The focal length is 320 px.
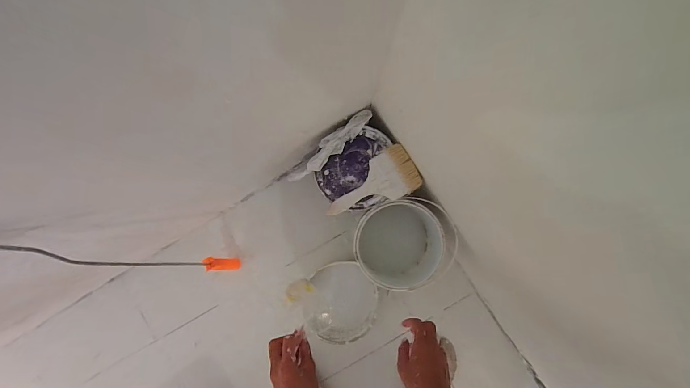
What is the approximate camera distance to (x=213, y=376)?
85.0 cm

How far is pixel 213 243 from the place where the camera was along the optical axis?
2.742 ft

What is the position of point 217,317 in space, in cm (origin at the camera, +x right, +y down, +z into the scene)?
(-33.6, 32.6, 85.1)

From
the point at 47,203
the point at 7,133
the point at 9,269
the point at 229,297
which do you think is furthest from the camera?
the point at 229,297

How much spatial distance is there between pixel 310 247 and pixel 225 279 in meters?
0.235

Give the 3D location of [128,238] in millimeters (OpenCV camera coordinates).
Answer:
(-457, 93, 679)

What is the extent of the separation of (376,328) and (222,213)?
20.02 inches

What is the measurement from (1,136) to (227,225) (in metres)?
0.461

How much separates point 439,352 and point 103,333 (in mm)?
903

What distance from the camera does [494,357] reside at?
0.882m

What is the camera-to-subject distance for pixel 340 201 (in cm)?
66.1

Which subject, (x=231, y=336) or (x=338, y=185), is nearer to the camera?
(x=338, y=185)

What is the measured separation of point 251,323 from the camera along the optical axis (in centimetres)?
84.0

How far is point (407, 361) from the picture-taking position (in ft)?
1.666

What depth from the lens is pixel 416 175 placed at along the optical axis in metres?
0.653

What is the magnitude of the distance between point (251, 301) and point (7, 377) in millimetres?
764

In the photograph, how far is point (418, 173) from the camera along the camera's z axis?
2.133ft

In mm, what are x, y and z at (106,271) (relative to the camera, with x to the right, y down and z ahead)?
(-628, 203, 847)

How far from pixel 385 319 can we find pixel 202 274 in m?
0.501

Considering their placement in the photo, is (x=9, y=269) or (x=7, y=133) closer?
(x=7, y=133)

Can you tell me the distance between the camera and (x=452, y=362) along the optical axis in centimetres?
82.2

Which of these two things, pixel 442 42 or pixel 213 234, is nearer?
pixel 442 42

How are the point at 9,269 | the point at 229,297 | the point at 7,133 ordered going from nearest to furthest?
the point at 7,133 → the point at 9,269 → the point at 229,297
